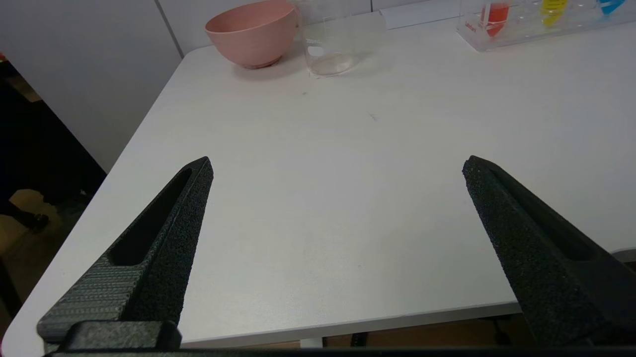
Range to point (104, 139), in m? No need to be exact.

That's 0.87 m.

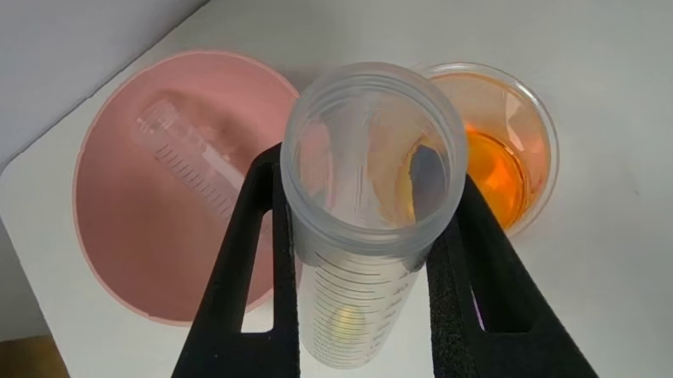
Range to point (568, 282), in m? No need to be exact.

That's 0.31 m.

